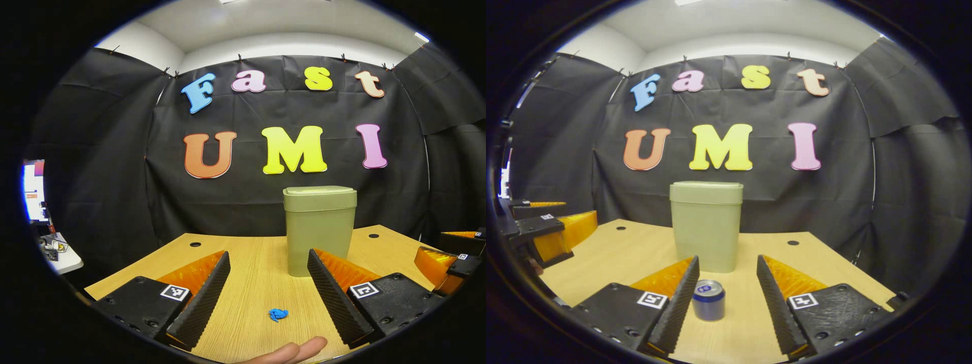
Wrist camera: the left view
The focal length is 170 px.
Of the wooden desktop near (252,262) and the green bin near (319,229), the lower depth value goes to the green bin.
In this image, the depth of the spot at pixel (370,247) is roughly 16.2 inches.
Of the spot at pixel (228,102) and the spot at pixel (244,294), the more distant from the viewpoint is the spot at pixel (228,102).
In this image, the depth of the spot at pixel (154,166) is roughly 32.2 inches.
